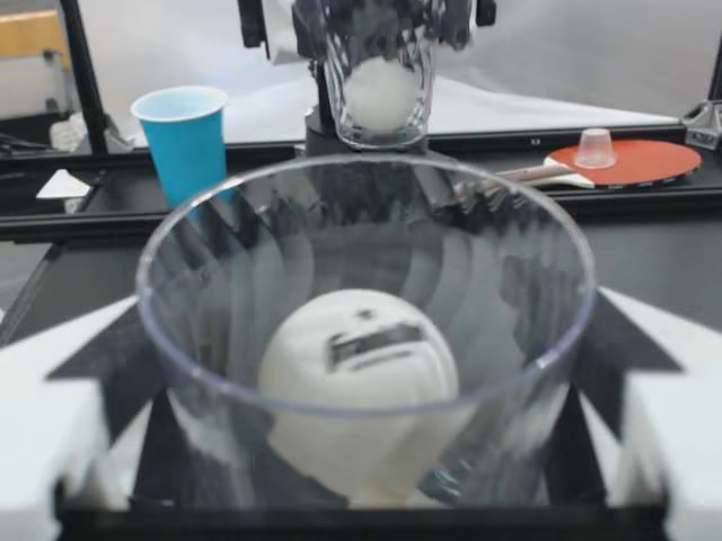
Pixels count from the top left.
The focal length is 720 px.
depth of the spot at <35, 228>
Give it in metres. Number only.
0.725
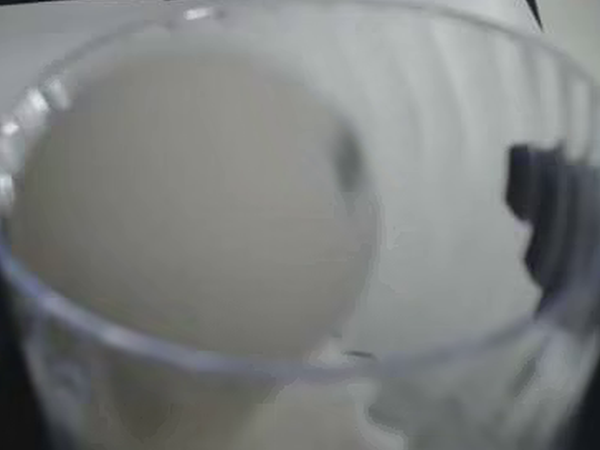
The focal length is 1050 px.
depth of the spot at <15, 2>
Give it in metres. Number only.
0.834
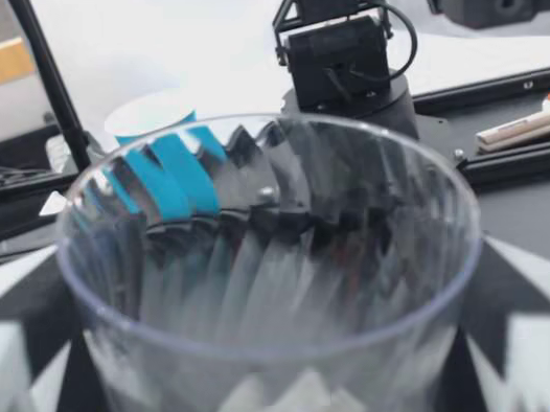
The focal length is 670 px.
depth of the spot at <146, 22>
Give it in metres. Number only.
0.815
